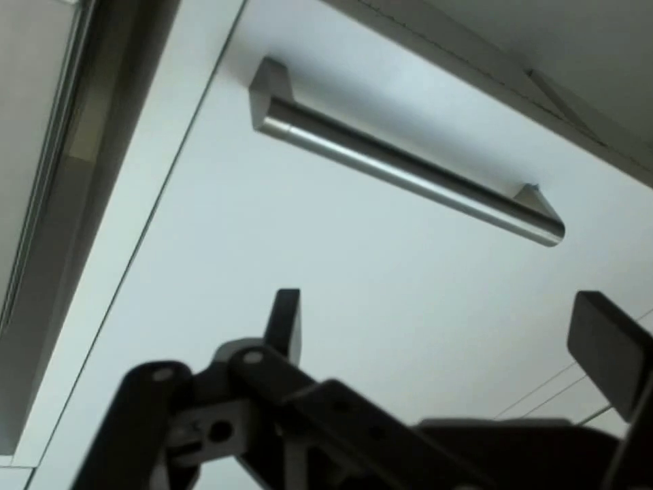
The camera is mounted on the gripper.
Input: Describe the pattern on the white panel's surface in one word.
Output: Plain
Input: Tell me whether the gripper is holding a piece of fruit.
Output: No, the gripper isn't holding any fruit.
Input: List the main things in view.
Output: White panel, metal bar handle, black gripper
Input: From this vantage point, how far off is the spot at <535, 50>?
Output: around 24.4 inches
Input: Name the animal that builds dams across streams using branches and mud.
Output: Beavers build dams from branches and mud.
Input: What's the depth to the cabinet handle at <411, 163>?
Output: around 8.1 inches
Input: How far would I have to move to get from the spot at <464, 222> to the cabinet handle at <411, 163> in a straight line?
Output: around 3.6 inches
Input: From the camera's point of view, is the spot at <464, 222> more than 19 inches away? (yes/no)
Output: no
